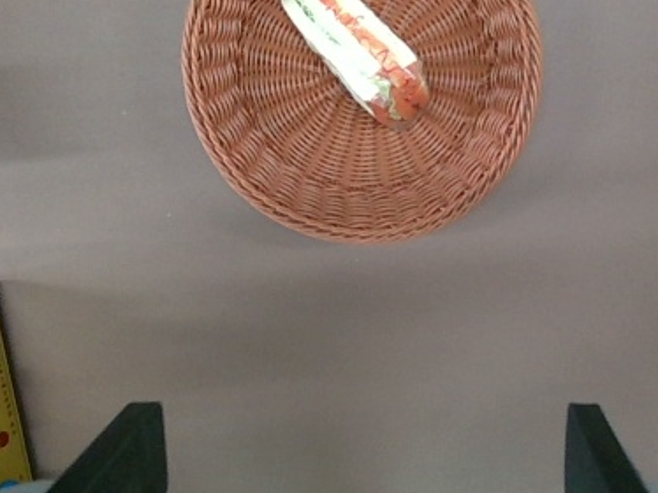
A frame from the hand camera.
Is the surface at x=551, y=88 farther from the camera than the surface at x=206, y=425?
A. No B. Yes
Answer: A
How far away from the viewer does the surface at x=115, y=247 sit?
A. 0.665 metres B. 0.421 metres C. 0.267 metres
Answer: A
What is the distance between the camera and the surface at x=625, y=303?
A. 0.328 metres B. 0.640 metres
Answer: B
